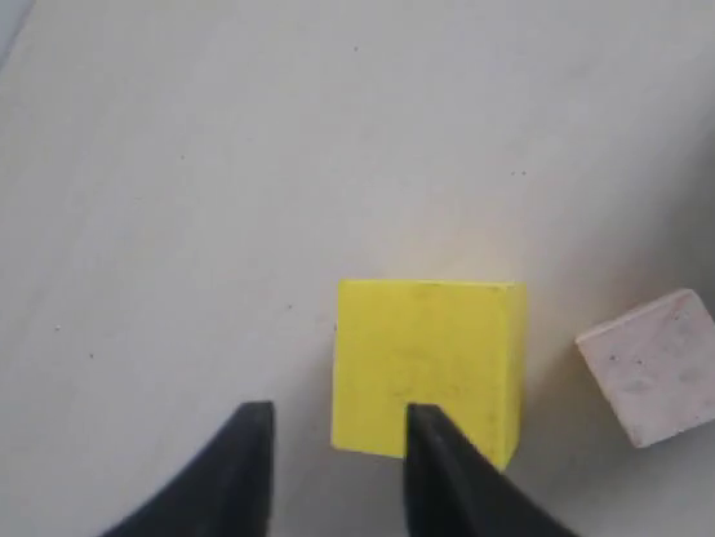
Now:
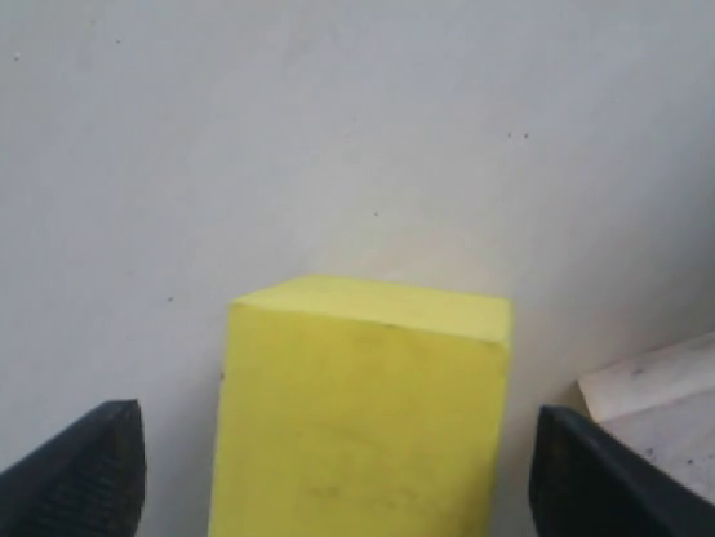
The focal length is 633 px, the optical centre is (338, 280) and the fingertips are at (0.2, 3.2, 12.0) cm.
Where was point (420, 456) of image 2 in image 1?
[459, 363]
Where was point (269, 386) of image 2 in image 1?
[364, 328]
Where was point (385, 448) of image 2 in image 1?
[438, 361]
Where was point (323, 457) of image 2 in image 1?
[400, 371]
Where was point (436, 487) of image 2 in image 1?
[471, 381]
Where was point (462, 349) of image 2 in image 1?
[478, 292]
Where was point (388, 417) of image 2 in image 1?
[438, 341]
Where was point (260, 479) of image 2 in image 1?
[362, 388]
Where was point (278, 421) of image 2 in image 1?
[371, 350]
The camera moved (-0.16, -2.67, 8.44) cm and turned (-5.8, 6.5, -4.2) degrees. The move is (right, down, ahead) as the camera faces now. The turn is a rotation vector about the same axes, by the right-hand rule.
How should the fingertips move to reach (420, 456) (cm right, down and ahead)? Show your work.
Match in image 1: (459, 363)
Lens distortion: small
With the camera's turn undone = (459, 363) rotated by (5.8, -6.5, 4.2) degrees = (381, 304)
Shift in y = 304 − 456 = -152 px
Pixels from centre = 304 − 280 = 24 px
Depth = (focal length × move down − pixels from centre × move ahead) ÷ shift = (633 × (-2.67) − 24 × 8.44) ÷ (-152) = (-1690.11 − 202.56) ÷ (-152) = -1892.67 ÷ (-152) = 12.5 cm
Right of the camera = (x − centre x) × depth ÷ focal length = (420 − 338) × 12.5 ÷ 633 = 1.6 cm
Down from the camera = (y − centre y) × depth ÷ focal length = (456 − 280) × 12.5 ÷ 633 = 3.5 cm
From the fingertips = (right, down, depth) − fingertips = (1.6, 3.5, 12.5) − (0.2, 3.2, 12.0) = (1.4, 0.3, 0.5) cm
Would closing now pinch that exact spot? yes
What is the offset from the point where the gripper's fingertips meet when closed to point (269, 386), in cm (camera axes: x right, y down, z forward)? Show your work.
Match in image 1: (364, 328)
Lens distortion: small
With the camera's turn undone = (364, 328) rotated by (5.8, -6.5, 4.2) degrees = (291, 263)
Shift in y = 263 − 386 = -123 px
Pixels from centre = 263 − 280 = -17 px
Depth = (focal length × move down − pixels from centre × move ahead) ÷ shift = (633 × (-2.67) − (-17) × 8.44) ÷ (-123) = (-1690.11 − (-143.48)) ÷ (-123) = -1546.63 ÷ (-123) = 12.6 cm
Right of the camera = (x − centre x) × depth ÷ focal length = (269 − 338) × 12.6 ÷ 633 = -1.4 cm
Down from the camera = (y − centre y) × depth ÷ focal length = (386 − 280) × 12.6 ÷ 633 = 2.1 cm
From the fingertips = (right, down, depth) − fingertips = (-1.4, 2.1, 12.6) − (0.2, 3.2, 12.0) = (-1.6, -1.1, 0.6) cm
Would closing now pinch that exact spot? maybe
